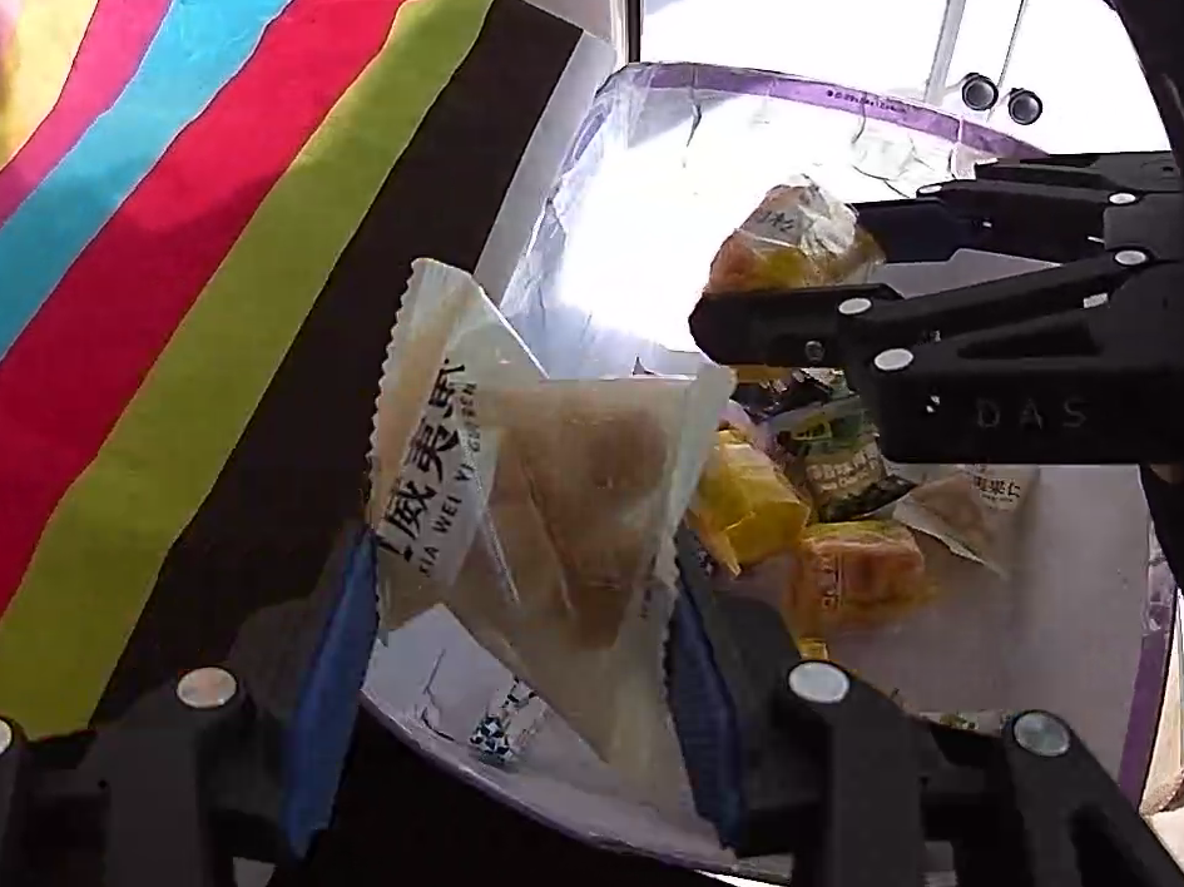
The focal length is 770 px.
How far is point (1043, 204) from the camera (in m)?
0.167
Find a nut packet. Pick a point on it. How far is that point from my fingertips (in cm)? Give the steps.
Where the fingertips would meet: pixel (514, 552), depth: about 13.1 cm
Nut packet: pixel (529, 501), depth: about 11.8 cm
Forward = object depth - fingertip depth = 11.8 - 13.1 = -1.3 cm
Right of the fingertips: about 0.2 cm
Down from the fingertips: about -1.2 cm
Total distance = sqrt(forward^2 + right^2 + down^2) = sqrt((-1.3)^2 + 0.2^2 + (-1.2)^2) = 1.8 cm
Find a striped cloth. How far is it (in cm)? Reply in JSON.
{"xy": [6, 253], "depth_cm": 26.8}
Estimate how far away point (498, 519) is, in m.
0.117
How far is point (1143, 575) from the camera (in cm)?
18.6
